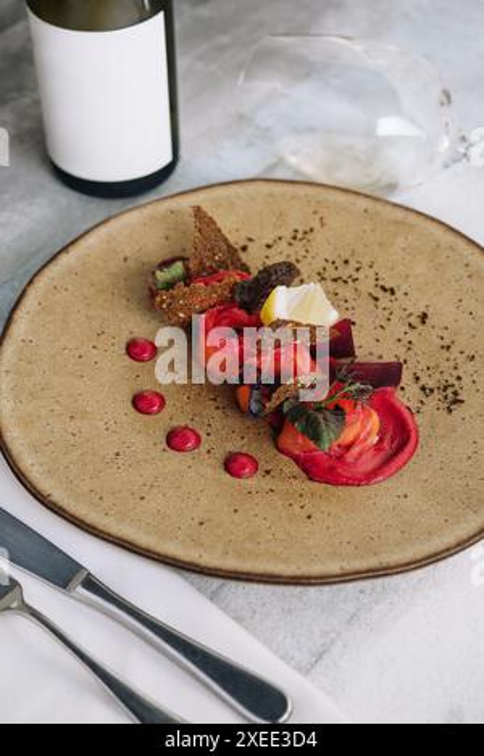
I'd like to know the width of the white bottle label @ [105, 99]. I need it in cm.
8 cm.
Determine the physical width of the wine glass @ [346, 113]. I need it in cm.
8 cm.
The sliced beetroot @ [370, 373] — how long is it, in cm?
3 cm.
Let me know the depth of the herb sprig @ [325, 413]. I need it in cm.
64 cm.
